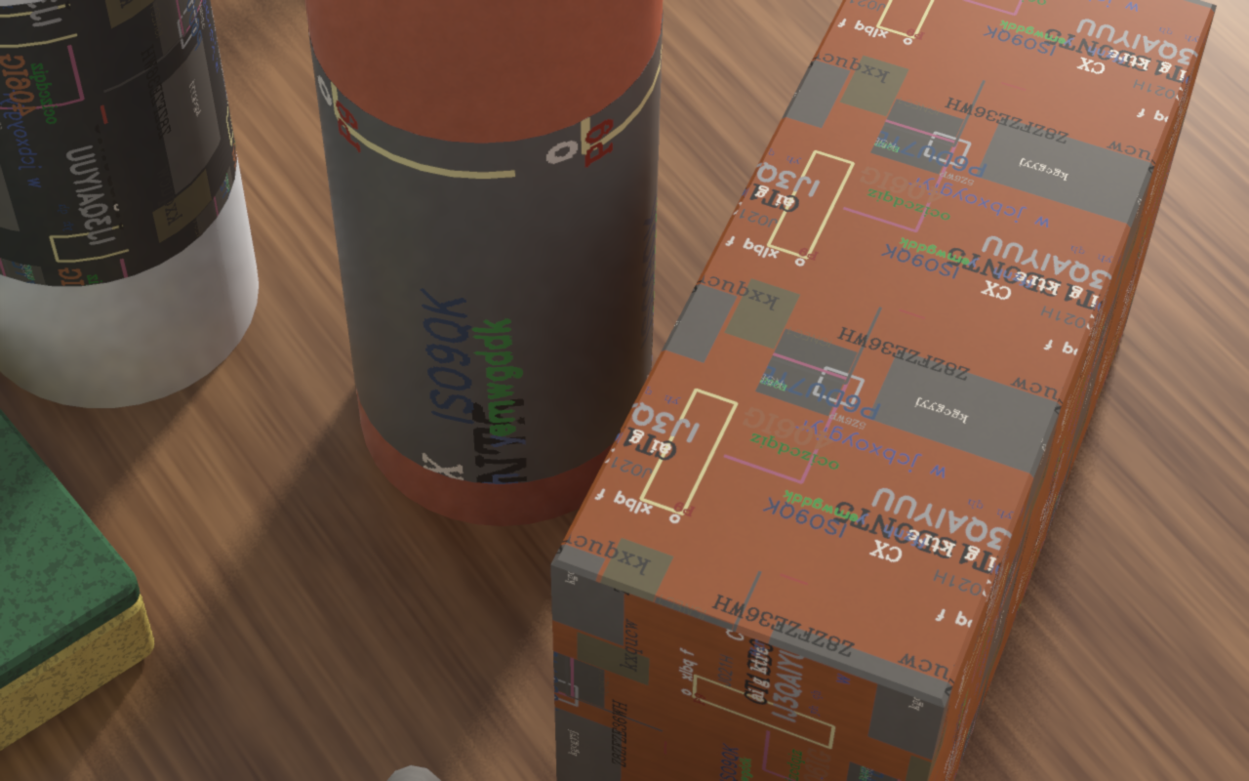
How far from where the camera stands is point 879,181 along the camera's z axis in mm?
415

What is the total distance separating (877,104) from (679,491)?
89 mm

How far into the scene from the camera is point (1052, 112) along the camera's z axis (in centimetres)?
42.5

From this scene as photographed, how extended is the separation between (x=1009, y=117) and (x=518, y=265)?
0.291ft

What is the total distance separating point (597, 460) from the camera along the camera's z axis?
1.579 feet

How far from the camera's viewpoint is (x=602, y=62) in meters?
0.392

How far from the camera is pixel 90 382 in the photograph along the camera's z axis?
0.496 m

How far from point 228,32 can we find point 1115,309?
0.740ft

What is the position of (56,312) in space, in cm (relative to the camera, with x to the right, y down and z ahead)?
(-11.1, -1.5, 47.8)

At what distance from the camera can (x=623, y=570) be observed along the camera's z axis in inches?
14.51

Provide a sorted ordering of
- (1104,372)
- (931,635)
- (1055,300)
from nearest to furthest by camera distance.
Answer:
(931,635), (1055,300), (1104,372)

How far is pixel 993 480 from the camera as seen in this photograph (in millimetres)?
379

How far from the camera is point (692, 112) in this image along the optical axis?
55.4 centimetres

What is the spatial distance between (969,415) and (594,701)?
0.076 meters

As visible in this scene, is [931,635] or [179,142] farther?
[179,142]

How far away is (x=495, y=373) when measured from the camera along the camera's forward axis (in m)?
0.446

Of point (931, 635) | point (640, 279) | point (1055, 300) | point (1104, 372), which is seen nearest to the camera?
point (931, 635)

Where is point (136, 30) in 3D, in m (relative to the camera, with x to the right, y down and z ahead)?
(-0.085, -0.063, 0.428)

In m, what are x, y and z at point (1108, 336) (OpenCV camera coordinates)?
(0.091, -0.010, 0.462)

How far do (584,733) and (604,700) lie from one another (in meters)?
0.014

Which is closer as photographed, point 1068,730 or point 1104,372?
point 1068,730

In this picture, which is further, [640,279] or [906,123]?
[640,279]

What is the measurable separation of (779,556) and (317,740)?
4.98 inches
